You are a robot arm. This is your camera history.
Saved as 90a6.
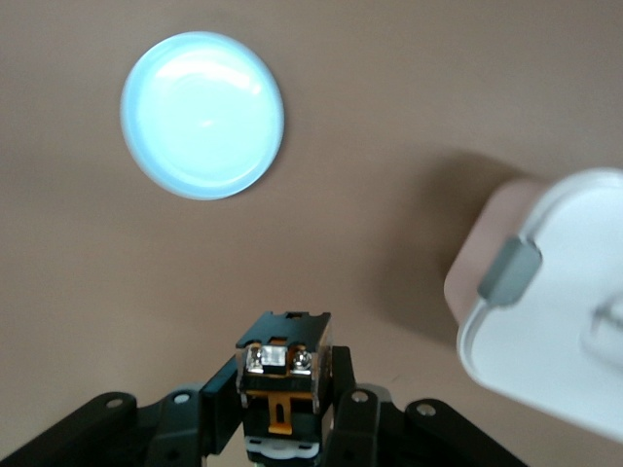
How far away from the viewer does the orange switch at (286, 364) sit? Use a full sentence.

From the viewpoint of this photo, the orange switch at (286, 364) is 11.7 cm away.

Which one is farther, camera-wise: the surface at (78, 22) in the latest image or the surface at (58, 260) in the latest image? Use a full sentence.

Of the surface at (78, 22) in the latest image and the surface at (58, 260) in the latest image, the more remote from the camera is the surface at (58, 260) in the latest image.

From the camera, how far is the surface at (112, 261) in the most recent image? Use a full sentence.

Relative to the camera, the surface at (112, 261) in the most recent image sits at a depth of 51.4 cm.

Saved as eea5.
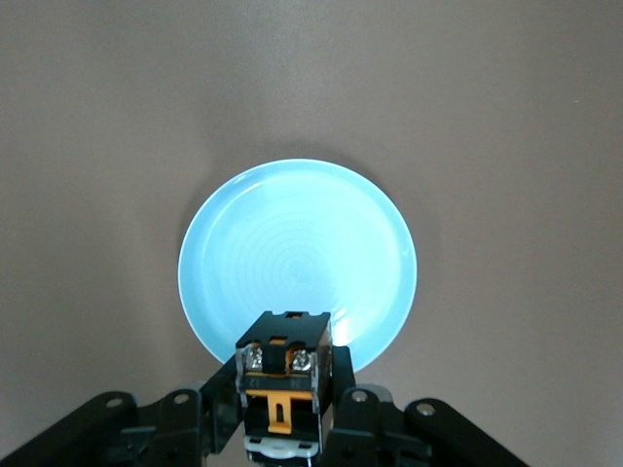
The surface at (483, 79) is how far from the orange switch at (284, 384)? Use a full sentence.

A straight line from the orange switch at (284, 384) to the surface at (483, 79) would be 28.2 cm long.

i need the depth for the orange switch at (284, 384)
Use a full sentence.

From the lens, the orange switch at (284, 384) is about 11.8 cm away.

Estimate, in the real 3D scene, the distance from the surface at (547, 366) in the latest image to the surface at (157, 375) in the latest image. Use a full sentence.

The real-world distance between the surface at (547, 366) in the latest image and the surface at (157, 375) in the latest image is approximately 35.6 cm.

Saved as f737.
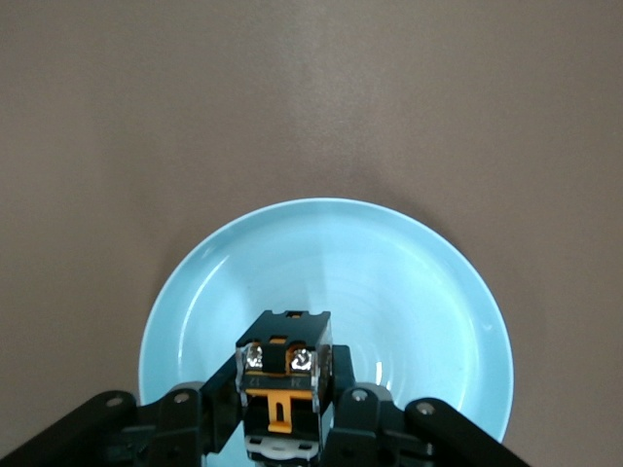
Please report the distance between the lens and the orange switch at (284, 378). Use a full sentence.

The distance from the camera to the orange switch at (284, 378) is 11.8 cm.

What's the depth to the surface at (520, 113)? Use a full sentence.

The surface at (520, 113) has a depth from the camera of 19.3 cm.

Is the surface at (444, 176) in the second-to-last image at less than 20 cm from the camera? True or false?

False.

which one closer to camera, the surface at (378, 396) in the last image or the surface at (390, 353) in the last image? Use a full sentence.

In the comparison between the surface at (378, 396) in the last image and the surface at (390, 353) in the last image, the closer to the camera is the surface at (378, 396) in the last image.

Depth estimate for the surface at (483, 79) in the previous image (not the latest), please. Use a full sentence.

The surface at (483, 79) in the previous image (not the latest) has a depth from the camera of 29.3 cm.

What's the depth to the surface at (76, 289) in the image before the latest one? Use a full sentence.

The surface at (76, 289) in the image before the latest one has a depth from the camera of 30.0 cm.

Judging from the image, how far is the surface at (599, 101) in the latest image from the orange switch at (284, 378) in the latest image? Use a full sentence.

The direct distance between the surface at (599, 101) in the latest image and the orange switch at (284, 378) in the latest image works out to 20.6 cm.

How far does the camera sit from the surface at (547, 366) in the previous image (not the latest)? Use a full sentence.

The estimated depth of the surface at (547, 366) in the previous image (not the latest) from the camera is 35.4 cm.

